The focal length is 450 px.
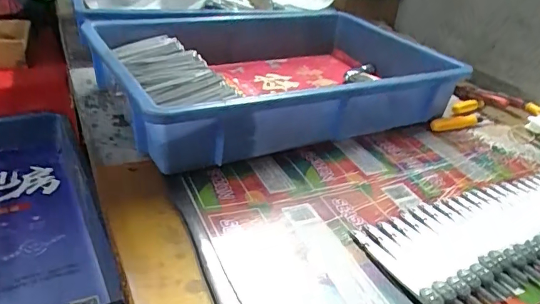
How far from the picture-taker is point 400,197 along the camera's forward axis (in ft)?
1.45

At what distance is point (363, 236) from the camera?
1.252 ft

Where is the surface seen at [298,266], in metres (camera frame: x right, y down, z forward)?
(0.022, 0.089, 0.345)

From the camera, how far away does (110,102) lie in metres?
0.54

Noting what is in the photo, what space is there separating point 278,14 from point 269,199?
370 mm

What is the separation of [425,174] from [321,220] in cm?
15.1

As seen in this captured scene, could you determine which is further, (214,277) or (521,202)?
(521,202)

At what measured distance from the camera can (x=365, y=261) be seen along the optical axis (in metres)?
0.36

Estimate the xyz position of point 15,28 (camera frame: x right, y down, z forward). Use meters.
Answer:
(-0.601, -0.293, 1.062)

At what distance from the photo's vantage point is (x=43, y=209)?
2.030ft

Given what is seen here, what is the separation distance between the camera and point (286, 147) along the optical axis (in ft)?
1.60

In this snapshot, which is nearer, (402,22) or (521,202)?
(521,202)

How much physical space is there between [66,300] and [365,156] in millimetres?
367

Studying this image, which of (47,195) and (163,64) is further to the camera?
(47,195)

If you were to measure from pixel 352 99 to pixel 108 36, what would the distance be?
0.963ft

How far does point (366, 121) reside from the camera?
518mm

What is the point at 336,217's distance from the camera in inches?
16.05

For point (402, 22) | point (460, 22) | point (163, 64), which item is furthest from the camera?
point (402, 22)

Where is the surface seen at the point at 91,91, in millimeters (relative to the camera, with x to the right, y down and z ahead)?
(-233, -79, 583)

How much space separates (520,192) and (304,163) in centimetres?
22.8

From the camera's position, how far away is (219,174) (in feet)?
1.44

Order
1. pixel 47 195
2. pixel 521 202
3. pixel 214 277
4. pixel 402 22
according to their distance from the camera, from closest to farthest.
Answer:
pixel 214 277, pixel 521 202, pixel 47 195, pixel 402 22

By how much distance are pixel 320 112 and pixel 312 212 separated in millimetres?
114
